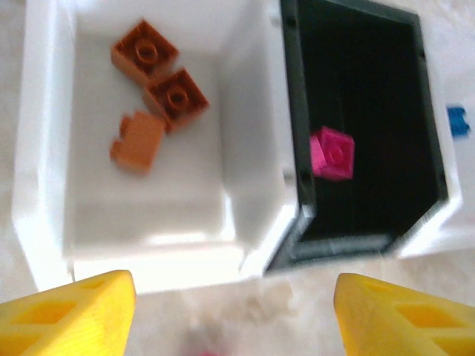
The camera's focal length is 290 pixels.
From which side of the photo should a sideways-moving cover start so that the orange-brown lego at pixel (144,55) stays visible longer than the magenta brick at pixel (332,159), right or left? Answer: right
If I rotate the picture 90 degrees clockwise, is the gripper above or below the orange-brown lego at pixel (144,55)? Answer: below
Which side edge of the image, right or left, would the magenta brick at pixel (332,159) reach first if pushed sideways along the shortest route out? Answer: right
